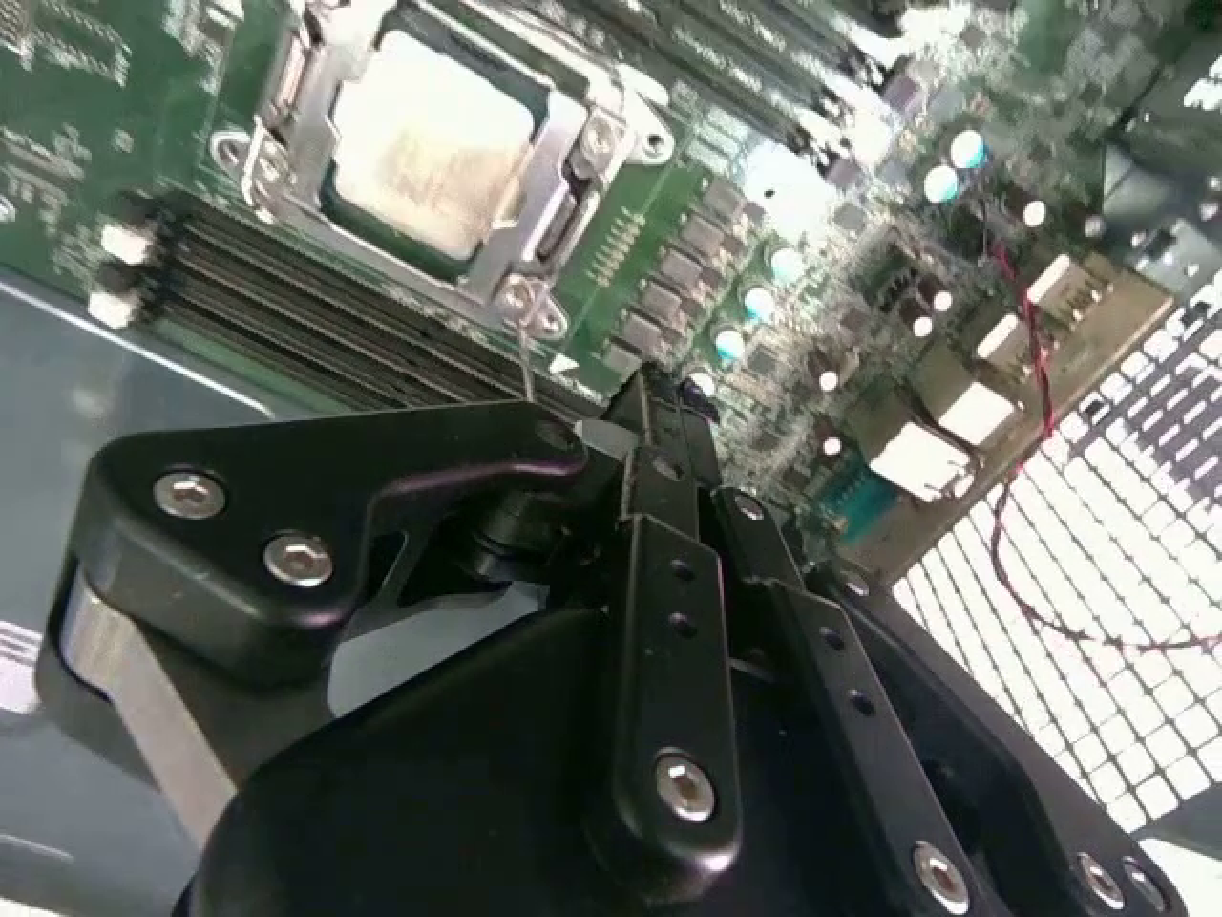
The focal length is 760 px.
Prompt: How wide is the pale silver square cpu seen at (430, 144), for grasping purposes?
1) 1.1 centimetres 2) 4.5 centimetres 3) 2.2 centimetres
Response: 2)

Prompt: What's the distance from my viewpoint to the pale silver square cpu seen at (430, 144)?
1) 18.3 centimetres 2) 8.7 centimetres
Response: 1)

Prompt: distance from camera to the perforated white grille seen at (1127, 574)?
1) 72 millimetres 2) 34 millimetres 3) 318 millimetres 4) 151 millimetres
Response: 4)

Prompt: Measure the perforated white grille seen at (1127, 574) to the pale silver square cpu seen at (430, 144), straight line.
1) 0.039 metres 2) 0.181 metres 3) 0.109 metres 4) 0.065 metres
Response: 2)

